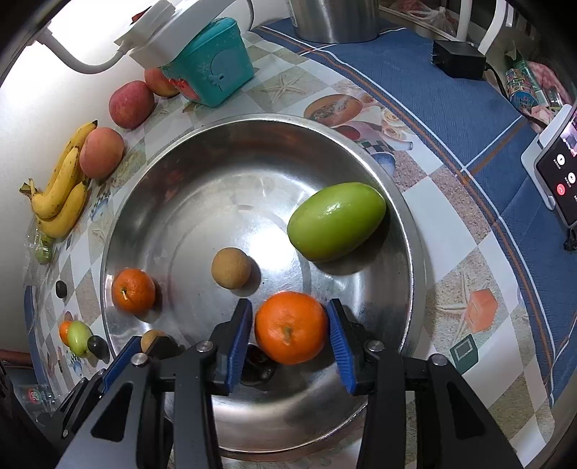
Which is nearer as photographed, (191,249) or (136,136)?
(191,249)

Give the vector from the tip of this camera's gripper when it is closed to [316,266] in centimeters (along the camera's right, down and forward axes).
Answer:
(1.7, -2.5, 0.5)

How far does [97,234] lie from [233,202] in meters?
0.20

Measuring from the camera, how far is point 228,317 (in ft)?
0.46

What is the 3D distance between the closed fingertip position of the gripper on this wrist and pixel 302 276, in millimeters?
21

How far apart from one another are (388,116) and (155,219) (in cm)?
21.3

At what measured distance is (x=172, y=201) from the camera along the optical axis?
165mm

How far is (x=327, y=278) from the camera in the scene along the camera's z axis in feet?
0.43

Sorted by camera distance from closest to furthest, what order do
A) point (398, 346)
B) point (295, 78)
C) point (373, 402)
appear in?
1. point (373, 402)
2. point (398, 346)
3. point (295, 78)

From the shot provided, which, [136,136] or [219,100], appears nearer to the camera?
[219,100]

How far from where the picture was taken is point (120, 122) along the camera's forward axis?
0.20m

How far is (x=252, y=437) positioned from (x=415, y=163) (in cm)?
21.3

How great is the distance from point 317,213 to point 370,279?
0.166 feet

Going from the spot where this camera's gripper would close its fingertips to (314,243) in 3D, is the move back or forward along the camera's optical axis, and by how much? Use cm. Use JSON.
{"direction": "back", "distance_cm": 2.1}

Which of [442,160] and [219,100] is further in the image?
[219,100]

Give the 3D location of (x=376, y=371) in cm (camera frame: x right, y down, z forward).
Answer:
(3.0, 4.1, 6.1)

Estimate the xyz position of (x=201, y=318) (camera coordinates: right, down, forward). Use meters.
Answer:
(-0.061, 0.050, 0.144)

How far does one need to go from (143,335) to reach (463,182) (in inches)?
10.41

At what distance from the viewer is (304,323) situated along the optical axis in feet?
0.32

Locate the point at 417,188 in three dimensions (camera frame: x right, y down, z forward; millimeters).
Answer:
(88, -41, 127)

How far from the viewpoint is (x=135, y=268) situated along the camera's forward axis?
14.5 centimetres

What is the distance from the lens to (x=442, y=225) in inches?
4.67

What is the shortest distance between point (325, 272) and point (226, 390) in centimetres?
8.9

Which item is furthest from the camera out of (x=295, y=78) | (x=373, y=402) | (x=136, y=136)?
(x=136, y=136)

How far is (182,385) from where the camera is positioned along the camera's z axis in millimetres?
53

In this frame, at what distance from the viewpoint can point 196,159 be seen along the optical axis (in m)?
0.15

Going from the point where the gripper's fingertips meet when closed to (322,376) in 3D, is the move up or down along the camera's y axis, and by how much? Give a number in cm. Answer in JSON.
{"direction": "down", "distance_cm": 4.2}
